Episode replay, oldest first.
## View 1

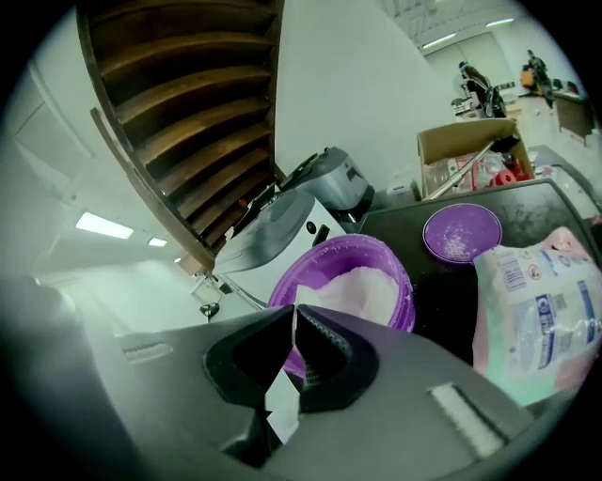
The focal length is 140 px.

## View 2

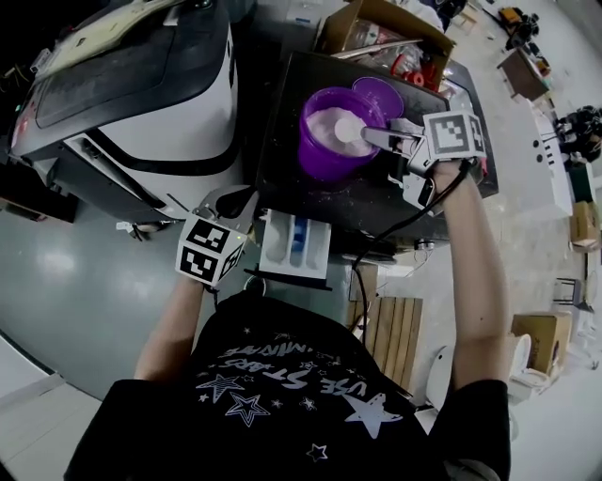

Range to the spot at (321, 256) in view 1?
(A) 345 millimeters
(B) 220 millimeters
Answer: (B) 220 millimeters
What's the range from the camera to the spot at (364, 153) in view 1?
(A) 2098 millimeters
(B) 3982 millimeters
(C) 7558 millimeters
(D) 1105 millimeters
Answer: (D) 1105 millimeters
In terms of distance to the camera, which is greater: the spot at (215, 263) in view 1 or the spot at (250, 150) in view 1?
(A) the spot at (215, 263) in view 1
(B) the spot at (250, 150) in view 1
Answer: (B) the spot at (250, 150) in view 1
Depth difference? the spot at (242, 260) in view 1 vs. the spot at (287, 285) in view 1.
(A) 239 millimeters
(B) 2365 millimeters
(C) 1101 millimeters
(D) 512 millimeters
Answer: (A) 239 millimeters
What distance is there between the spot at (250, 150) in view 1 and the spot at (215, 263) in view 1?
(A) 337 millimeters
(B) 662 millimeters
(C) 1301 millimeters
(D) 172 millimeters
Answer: (C) 1301 millimeters
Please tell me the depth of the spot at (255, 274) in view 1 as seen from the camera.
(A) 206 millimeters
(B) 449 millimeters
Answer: (B) 449 millimeters
